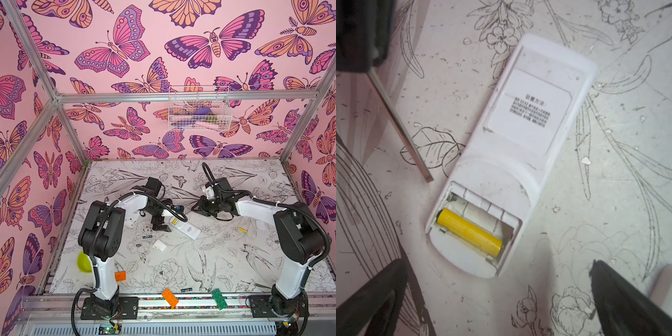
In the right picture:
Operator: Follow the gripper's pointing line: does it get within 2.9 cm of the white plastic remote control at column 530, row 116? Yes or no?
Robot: no
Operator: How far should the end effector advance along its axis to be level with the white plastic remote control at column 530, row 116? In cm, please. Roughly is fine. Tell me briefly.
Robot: Estimated 6 cm.
